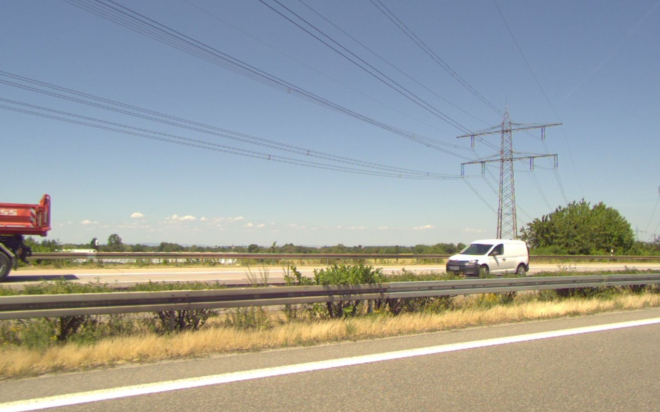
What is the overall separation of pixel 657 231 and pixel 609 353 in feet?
254

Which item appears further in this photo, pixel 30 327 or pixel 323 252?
pixel 323 252

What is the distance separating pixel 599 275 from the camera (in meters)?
13.8

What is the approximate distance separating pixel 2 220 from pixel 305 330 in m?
13.2

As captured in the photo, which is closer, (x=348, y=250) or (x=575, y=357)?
(x=575, y=357)

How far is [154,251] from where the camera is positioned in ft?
80.0

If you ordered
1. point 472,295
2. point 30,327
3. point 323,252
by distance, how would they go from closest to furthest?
point 30,327
point 472,295
point 323,252

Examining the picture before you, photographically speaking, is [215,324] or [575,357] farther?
[215,324]

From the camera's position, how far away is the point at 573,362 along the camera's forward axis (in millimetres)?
6148

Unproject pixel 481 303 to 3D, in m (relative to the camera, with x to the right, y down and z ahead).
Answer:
(3.27, 2.05, 10.49)

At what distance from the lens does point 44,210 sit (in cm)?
1587

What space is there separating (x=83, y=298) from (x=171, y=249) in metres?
19.4

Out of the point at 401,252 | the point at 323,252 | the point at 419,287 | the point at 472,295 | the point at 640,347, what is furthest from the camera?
the point at 401,252

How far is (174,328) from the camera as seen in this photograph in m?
6.72

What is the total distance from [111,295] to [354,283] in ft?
14.0

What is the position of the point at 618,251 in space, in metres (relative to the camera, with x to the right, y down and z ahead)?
(32.58, 5.01, 56.37)

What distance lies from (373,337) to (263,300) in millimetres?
1911

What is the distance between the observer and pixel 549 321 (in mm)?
9394

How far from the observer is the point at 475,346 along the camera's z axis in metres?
6.91

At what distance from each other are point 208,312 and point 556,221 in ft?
174

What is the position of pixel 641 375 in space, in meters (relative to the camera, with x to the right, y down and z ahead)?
(3.55, 1.87, 5.61)

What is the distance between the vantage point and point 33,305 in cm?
588

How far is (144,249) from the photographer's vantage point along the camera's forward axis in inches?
948
